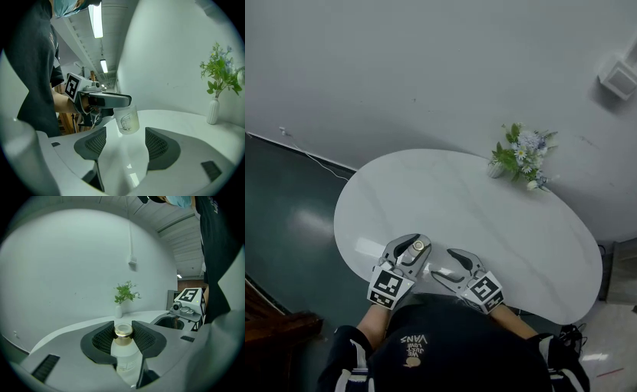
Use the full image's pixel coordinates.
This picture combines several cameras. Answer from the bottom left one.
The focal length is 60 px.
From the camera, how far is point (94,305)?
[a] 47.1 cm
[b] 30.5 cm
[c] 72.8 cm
a

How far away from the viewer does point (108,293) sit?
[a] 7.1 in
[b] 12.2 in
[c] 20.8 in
c

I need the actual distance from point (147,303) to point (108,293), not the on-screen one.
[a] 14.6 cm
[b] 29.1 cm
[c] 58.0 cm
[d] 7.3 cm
c

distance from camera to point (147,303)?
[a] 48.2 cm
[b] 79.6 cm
b

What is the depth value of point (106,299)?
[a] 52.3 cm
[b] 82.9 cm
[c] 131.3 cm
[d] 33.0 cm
a

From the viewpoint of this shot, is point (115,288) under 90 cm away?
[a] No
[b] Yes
b

